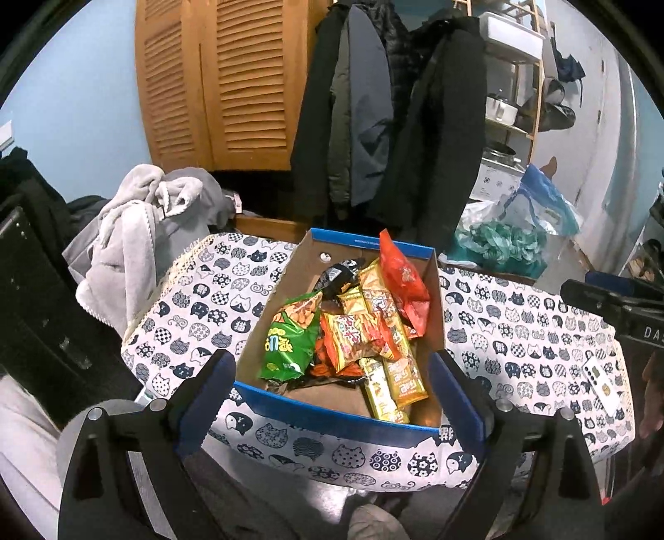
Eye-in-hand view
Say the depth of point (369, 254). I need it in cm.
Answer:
Point (369, 254) sits about 46 centimeters away.
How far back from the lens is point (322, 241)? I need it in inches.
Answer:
Estimated at 18 inches.
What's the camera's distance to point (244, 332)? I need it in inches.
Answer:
Around 17 inches.
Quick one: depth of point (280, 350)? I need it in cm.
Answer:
It's roughly 28 centimeters from the lens.
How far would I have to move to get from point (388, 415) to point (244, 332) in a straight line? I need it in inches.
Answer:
It comes to 11 inches.
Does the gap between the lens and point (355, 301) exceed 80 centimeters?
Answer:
No.
